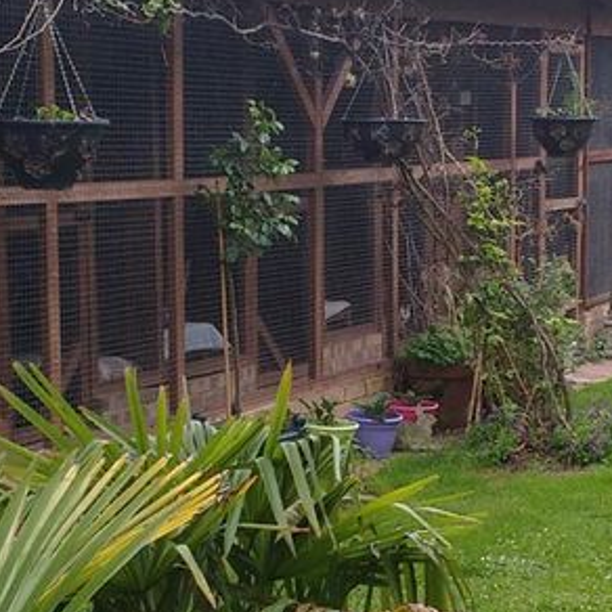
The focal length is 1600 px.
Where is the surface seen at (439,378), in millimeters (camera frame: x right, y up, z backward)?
(848, -461, -10148)

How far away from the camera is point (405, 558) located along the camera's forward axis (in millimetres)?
3804

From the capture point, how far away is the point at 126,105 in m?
8.06

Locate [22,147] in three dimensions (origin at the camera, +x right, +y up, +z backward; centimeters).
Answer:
(-120, 67, -686)

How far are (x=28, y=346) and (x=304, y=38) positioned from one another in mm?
2864

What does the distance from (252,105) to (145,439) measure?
474 centimetres

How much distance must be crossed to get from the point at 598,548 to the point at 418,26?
13.5 feet

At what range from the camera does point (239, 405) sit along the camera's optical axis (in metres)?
8.84

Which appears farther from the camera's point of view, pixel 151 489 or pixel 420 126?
pixel 420 126

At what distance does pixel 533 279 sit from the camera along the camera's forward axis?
36.3ft

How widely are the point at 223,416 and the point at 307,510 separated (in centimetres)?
516

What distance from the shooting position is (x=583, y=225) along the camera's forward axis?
42.5 ft

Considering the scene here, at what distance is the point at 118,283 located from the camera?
8052 millimetres

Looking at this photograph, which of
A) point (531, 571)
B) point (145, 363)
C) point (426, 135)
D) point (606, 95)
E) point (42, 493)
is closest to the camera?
point (42, 493)

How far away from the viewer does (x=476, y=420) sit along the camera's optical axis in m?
9.59

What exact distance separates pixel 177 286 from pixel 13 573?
5.47 metres

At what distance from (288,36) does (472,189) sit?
1616 millimetres

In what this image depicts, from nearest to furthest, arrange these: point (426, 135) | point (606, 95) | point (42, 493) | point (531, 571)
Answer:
point (42, 493) < point (531, 571) < point (426, 135) < point (606, 95)

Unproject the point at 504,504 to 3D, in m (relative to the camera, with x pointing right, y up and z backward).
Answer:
(1.01, -1.01, -8.08)

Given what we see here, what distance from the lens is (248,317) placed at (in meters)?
9.06

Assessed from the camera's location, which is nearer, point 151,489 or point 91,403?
point 151,489

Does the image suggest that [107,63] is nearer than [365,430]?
Yes

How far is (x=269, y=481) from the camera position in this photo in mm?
3696
